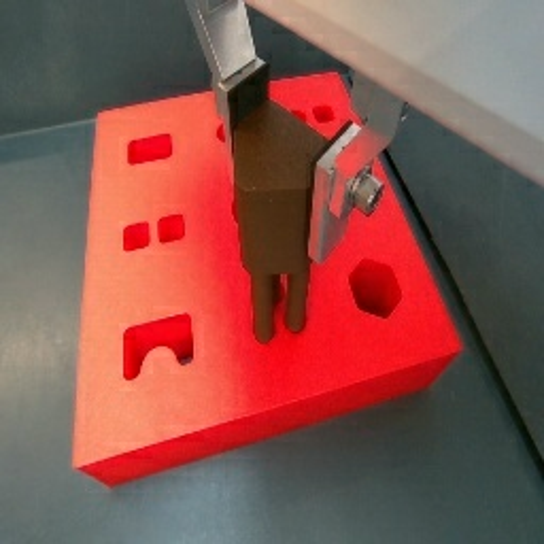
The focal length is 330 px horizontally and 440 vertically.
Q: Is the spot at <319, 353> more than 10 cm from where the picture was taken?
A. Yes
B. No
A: A
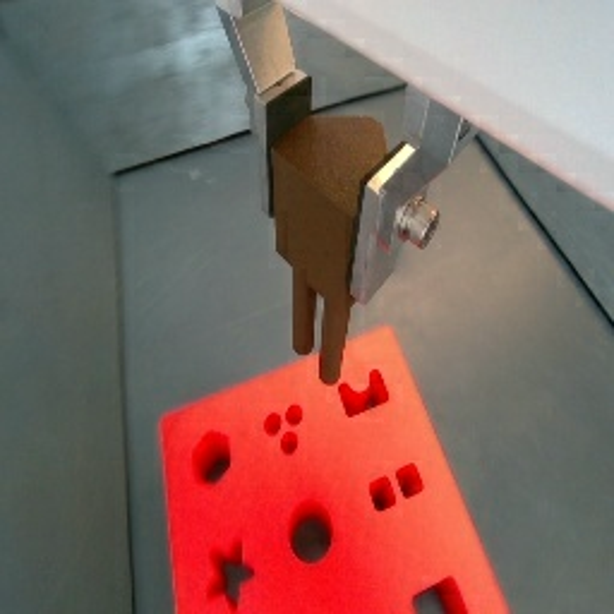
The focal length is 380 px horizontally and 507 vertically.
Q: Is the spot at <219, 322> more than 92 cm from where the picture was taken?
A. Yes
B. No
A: B
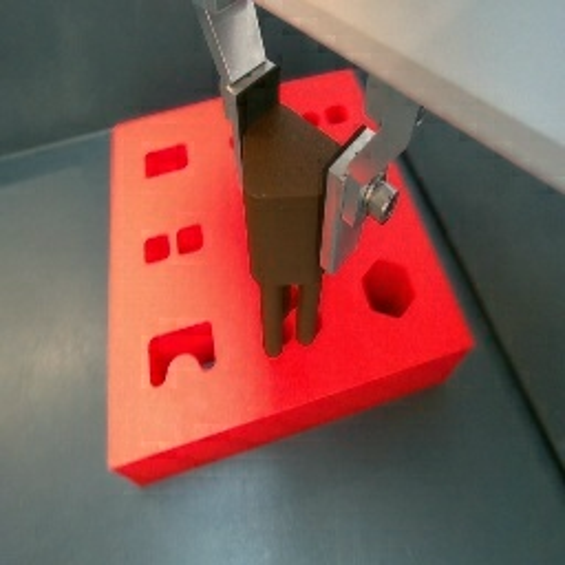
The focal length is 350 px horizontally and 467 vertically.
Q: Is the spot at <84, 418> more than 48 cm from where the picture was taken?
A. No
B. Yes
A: A
